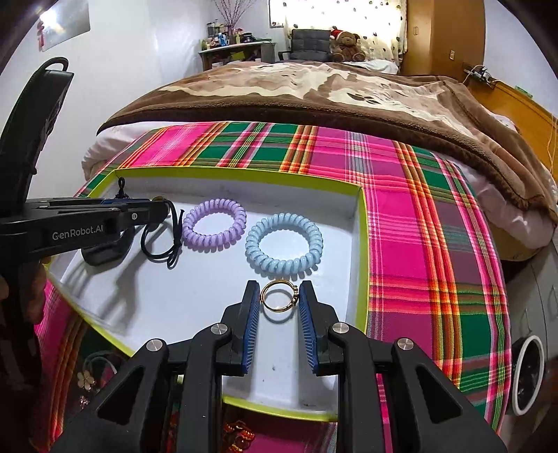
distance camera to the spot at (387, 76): 109 cm.
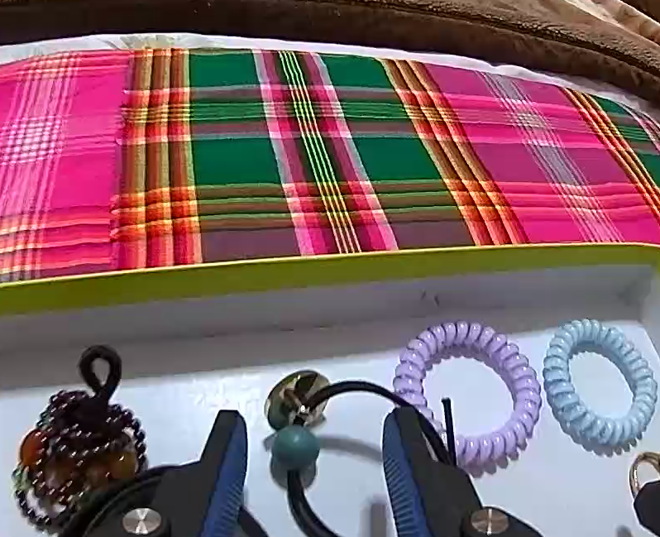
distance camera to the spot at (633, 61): 47 cm.
